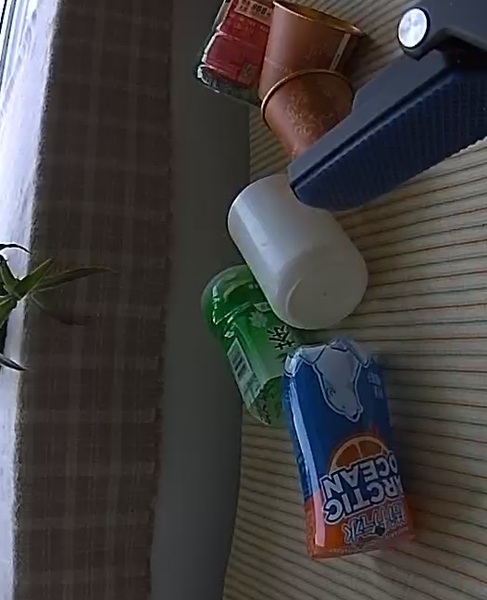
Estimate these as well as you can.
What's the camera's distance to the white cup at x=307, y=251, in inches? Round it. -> roughly 14 inches
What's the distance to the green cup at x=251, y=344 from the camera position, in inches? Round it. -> roughly 16 inches
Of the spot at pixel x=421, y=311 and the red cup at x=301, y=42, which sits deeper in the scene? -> the red cup at x=301, y=42
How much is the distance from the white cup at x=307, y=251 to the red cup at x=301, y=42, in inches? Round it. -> roughly 7 inches
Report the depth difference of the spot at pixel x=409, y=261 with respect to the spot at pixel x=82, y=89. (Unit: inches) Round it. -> roughly -7 inches
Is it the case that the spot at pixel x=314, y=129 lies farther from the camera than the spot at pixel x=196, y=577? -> no
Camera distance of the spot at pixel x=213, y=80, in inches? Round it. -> roughly 19 inches
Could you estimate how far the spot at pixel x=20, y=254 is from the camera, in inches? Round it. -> roughly 20 inches
